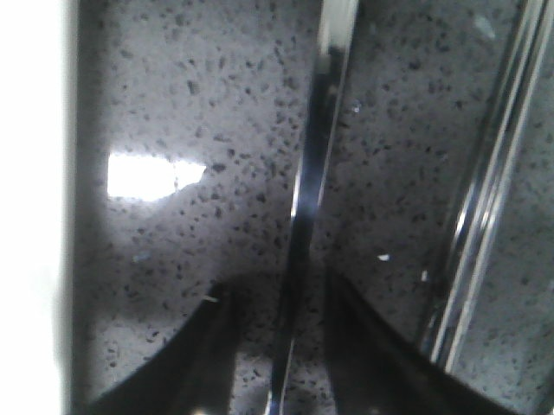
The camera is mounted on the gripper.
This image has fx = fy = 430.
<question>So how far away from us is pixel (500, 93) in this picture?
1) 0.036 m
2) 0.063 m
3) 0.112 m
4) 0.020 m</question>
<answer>3</answer>
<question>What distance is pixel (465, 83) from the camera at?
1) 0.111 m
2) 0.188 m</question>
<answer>1</answer>
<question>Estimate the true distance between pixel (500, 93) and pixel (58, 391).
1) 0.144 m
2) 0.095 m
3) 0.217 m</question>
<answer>1</answer>
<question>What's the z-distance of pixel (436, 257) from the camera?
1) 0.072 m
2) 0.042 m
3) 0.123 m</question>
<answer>3</answer>
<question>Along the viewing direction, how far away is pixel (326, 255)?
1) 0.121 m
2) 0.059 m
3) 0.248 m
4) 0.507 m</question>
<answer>1</answer>
